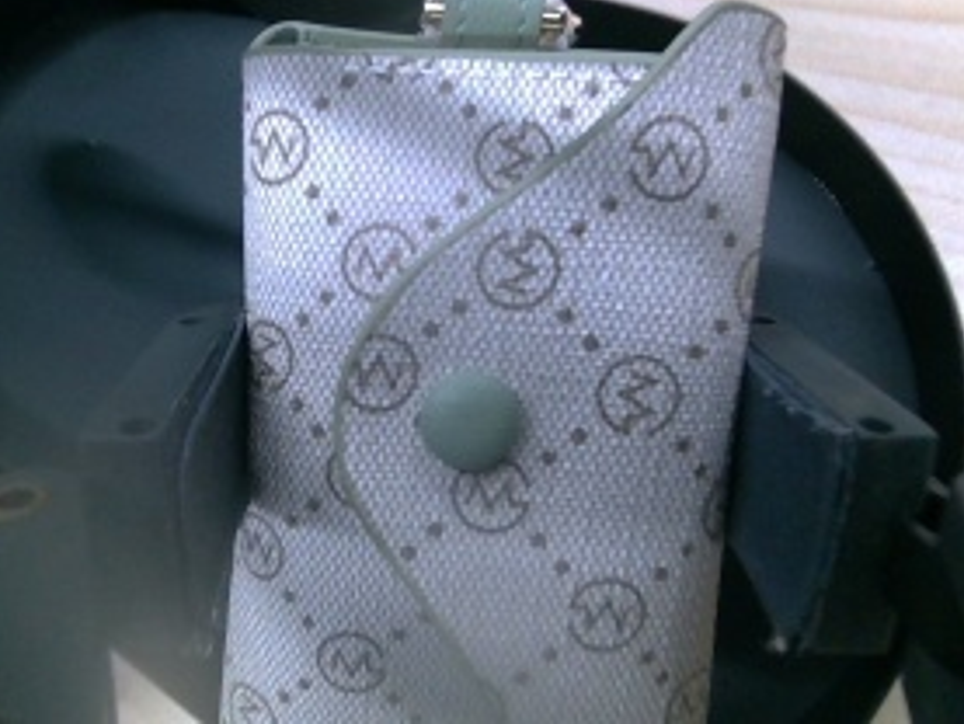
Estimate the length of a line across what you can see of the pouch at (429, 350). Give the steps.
Real size ≈ 5.2 cm
Opposite edges: (253, 344), (743, 361)
Apparent size = √((743 − 253)² + (361 − 344)²) = 490 px
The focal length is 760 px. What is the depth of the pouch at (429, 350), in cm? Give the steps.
Distance from the camera = focal length × real size ÷ apparent size = 760 × 5.2 ÷ 490 = 8.1 cm
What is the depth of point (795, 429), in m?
0.072
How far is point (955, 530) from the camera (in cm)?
6.2
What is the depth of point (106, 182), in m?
0.221
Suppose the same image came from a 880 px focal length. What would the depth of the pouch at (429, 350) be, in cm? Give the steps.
Distance from the camera = focal length × real size ÷ apparent size = 880 × 5.2 ÷ 490 = 9.3 cm
